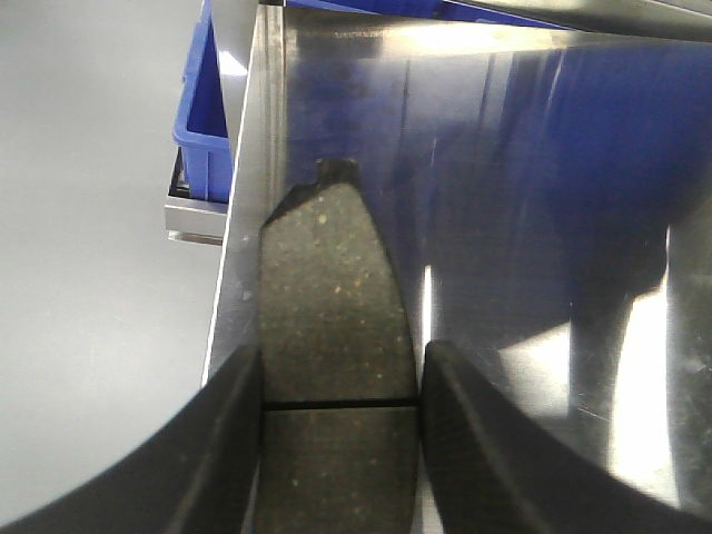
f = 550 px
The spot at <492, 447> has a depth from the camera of 77 mm.
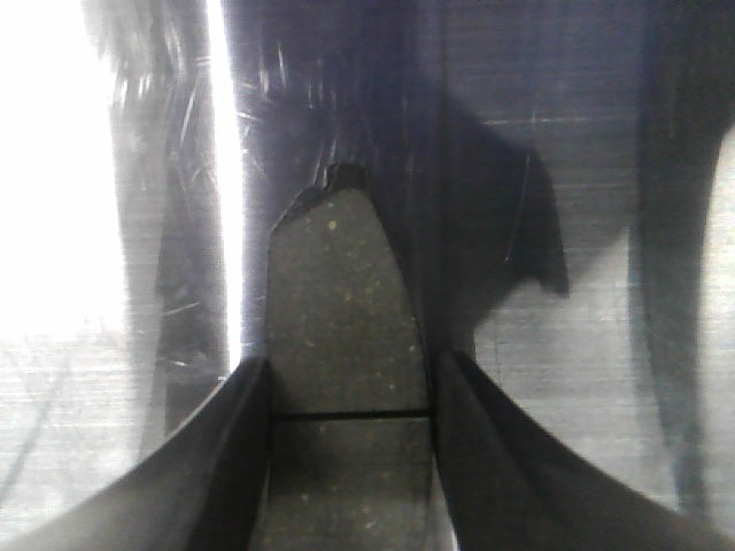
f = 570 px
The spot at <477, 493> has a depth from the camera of 89 mm.
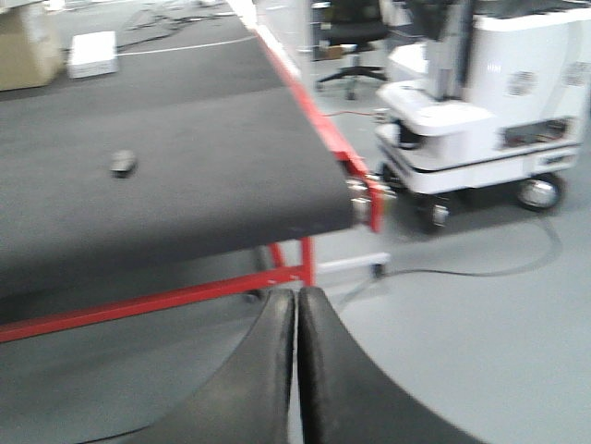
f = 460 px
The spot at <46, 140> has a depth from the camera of 1053 mm.
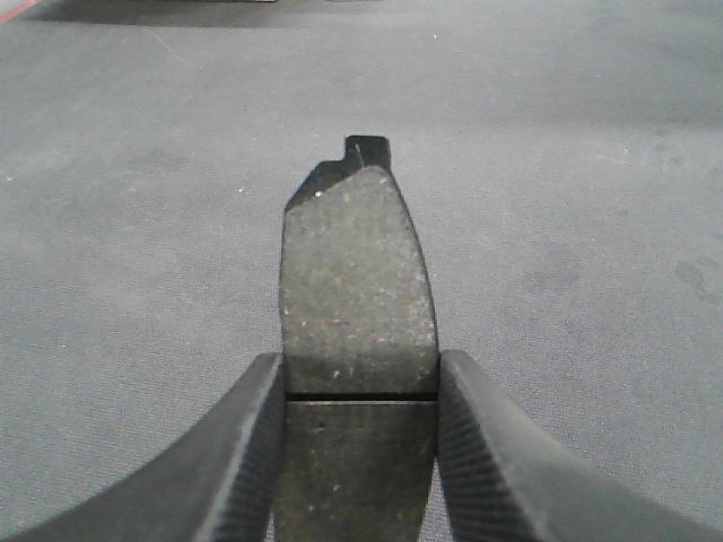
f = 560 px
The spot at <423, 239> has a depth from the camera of 506 mm.
